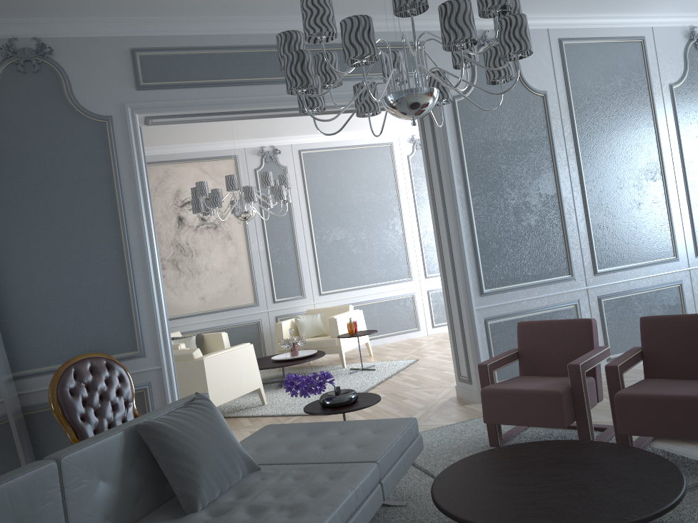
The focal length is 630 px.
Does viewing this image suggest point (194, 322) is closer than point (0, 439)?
No

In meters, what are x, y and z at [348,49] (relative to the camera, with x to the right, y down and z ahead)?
(0.00, -0.70, 2.09)

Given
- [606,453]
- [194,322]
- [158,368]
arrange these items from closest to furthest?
[606,453]
[158,368]
[194,322]

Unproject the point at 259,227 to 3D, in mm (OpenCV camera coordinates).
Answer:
(-1085, -413, 7698)

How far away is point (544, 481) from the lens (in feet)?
7.52

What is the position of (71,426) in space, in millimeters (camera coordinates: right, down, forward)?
(-1420, 841, 3262)

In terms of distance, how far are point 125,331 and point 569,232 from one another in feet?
10.6

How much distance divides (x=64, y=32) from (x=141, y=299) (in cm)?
162

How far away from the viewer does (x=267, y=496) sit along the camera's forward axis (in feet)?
7.20

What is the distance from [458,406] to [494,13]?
296cm

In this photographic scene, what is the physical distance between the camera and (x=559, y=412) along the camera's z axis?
3062 mm

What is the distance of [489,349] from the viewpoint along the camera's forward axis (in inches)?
178

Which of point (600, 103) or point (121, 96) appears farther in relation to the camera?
point (600, 103)

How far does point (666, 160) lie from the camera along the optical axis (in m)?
5.12

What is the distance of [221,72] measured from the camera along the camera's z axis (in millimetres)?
3982

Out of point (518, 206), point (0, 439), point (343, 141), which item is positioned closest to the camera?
point (0, 439)

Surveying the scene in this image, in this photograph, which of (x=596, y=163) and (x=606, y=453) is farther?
(x=596, y=163)

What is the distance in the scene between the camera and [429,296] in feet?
27.5

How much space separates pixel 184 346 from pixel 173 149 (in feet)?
8.07

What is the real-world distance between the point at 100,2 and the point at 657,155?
4224 mm

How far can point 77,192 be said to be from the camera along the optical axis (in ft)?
12.1

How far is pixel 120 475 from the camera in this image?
2115 mm

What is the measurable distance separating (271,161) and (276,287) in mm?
1555
